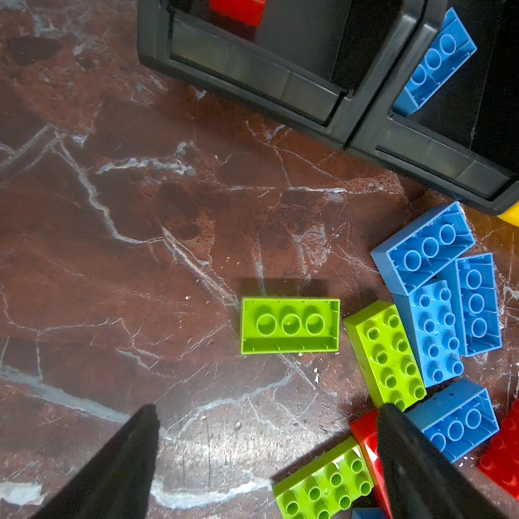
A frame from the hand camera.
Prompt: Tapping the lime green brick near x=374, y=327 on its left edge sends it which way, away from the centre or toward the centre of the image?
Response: Away from the centre.

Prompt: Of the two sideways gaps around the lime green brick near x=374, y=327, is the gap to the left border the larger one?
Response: Yes.

